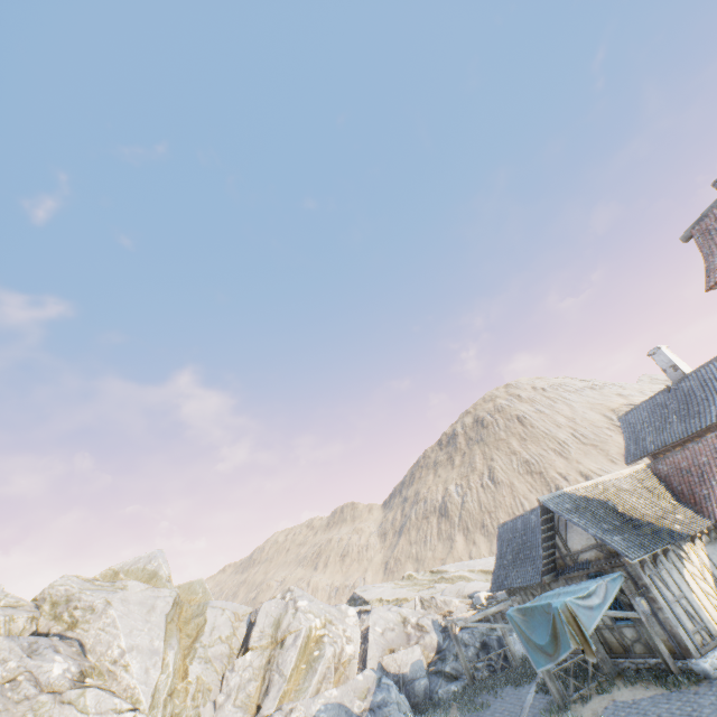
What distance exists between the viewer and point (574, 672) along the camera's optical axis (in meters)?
14.9

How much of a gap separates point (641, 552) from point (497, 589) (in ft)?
31.1

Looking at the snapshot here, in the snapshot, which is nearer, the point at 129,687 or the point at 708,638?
the point at 708,638

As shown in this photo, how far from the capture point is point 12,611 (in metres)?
18.9

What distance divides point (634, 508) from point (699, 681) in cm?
597

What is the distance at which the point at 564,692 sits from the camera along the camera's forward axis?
13016mm

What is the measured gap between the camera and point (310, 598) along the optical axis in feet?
80.1

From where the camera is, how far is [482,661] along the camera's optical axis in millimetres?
20125

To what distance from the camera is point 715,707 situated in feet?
31.8

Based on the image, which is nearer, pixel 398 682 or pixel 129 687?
pixel 129 687

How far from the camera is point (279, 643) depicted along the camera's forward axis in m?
21.0

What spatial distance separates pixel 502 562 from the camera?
2091 cm

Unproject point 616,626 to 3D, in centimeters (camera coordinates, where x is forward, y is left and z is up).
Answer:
(1395, -1005, -1044)

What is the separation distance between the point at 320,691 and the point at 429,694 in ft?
18.9

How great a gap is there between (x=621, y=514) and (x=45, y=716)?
83.6 ft

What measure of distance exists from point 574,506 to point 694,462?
6.42 metres

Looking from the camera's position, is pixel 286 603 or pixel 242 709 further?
pixel 286 603

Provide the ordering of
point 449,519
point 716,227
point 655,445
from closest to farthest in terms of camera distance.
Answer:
point 716,227
point 655,445
point 449,519

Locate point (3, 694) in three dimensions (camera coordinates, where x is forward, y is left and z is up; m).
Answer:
(14.71, 14.55, -13.77)

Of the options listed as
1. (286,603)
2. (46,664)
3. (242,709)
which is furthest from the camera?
(286,603)

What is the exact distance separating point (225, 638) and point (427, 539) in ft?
216

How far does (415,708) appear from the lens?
18.0 m

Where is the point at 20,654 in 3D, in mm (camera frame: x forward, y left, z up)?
(16125, 15193, -13328)
